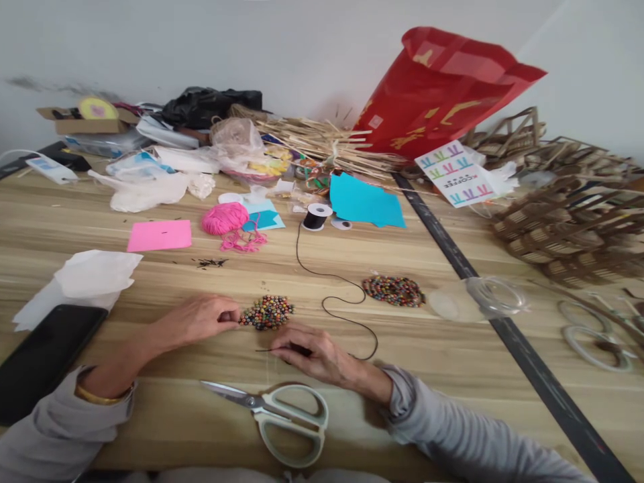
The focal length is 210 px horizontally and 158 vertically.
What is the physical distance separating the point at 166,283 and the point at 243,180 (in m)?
0.419

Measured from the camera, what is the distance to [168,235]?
1.283 feet

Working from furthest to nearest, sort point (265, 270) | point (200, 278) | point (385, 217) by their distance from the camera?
1. point (385, 217)
2. point (265, 270)
3. point (200, 278)

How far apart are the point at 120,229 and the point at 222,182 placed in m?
0.330

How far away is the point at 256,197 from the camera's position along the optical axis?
552mm

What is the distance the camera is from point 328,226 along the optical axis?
563 millimetres

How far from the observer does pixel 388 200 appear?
2.411ft

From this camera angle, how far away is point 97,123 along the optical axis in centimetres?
45.1

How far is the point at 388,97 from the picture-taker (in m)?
0.652

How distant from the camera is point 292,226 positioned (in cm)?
52.1

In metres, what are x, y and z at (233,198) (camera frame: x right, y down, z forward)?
(-0.237, -0.156, 0.525)

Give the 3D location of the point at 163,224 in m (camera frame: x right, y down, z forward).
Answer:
(-0.359, -0.052, 0.408)

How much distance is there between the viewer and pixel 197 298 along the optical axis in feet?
0.842

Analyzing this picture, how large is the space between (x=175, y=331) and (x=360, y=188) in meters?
0.685

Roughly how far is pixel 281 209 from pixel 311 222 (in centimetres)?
10.4

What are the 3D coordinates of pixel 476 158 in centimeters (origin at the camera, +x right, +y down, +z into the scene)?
(54.4, -40.0, 92.5)

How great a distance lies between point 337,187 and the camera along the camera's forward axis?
667mm

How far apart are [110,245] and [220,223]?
23.2 cm

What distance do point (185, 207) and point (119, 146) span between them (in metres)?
0.327

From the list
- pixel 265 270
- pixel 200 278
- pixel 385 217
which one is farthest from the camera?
pixel 385 217

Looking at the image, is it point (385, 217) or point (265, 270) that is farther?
point (385, 217)

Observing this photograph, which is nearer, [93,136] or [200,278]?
[200,278]
